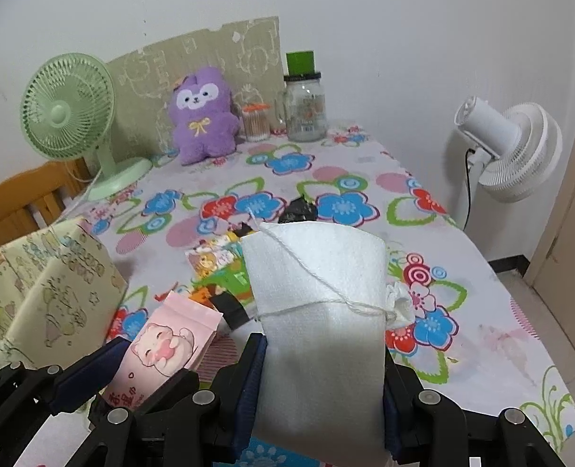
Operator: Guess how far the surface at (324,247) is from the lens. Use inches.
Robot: 3.8 in
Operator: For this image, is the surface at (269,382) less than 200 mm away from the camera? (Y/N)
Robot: Y
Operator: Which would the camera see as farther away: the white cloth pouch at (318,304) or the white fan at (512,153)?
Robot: The white fan
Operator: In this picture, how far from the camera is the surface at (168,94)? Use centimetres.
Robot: 59.8 cm
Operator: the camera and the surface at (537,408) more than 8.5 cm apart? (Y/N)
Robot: Y
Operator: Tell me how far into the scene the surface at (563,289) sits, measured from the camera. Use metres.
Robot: 0.782 m
